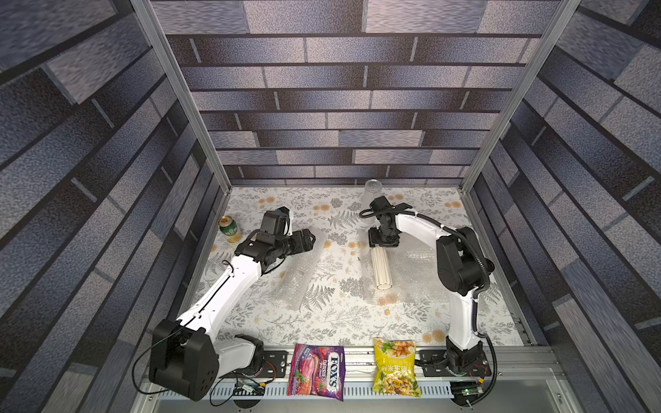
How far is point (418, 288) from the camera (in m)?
0.899
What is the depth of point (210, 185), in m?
1.131
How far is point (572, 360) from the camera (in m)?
0.713
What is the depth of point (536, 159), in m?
0.835
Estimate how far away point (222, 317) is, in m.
0.467
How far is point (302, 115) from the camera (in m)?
0.991
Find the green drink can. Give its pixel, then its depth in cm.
(228, 226), 95.5 cm
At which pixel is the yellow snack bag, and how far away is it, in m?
(395, 374), 0.700 m
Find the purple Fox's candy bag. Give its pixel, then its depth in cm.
(319, 370), 72.8 cm
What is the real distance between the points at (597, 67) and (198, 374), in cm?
111.6
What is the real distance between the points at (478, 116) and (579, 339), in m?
0.798
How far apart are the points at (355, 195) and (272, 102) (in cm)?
54.2
